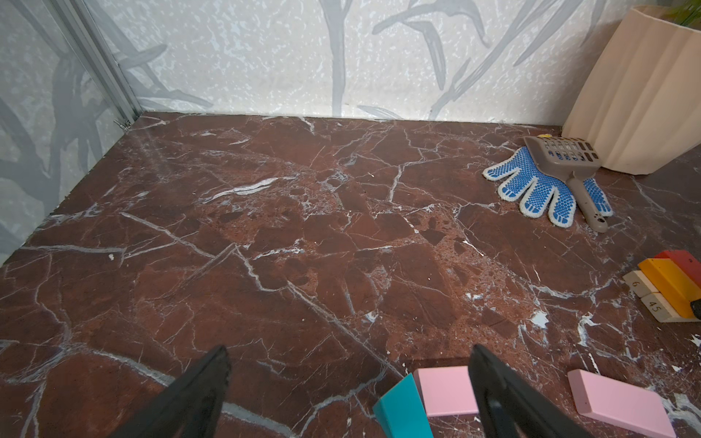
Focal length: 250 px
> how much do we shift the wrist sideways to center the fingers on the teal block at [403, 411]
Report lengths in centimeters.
Right by 4.0 centimeters
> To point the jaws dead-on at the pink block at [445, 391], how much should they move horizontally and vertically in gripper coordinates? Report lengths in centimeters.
Right by 7.8 centimeters, down by 11.3 centimeters
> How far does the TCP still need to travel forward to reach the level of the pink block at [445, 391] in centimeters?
5.3 centimeters
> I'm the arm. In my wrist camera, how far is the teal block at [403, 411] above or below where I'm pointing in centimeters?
Down by 10.4 centimeters
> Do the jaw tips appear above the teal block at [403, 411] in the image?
Yes
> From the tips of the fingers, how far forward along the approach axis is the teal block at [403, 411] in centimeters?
3.5 centimeters
